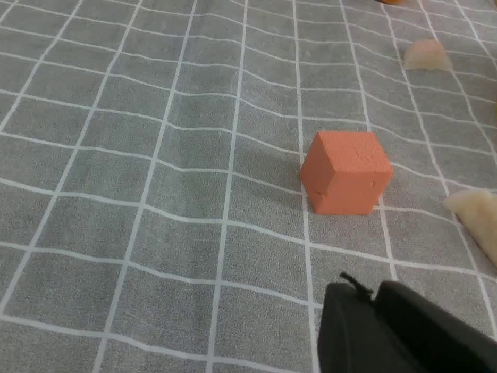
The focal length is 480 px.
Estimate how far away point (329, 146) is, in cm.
27.5
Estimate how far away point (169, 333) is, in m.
0.219
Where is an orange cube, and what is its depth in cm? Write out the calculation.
Position in the image: (345, 172)
Edge pixels: (300, 172), (392, 172)
Size in the image = 392 - 300 = 92 px
Actual size ≈ 5.4 cm
Depth = focal length × actual size / size in the image = 480 × 5.4 / 92 = 28.2 cm
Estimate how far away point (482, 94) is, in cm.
41.1
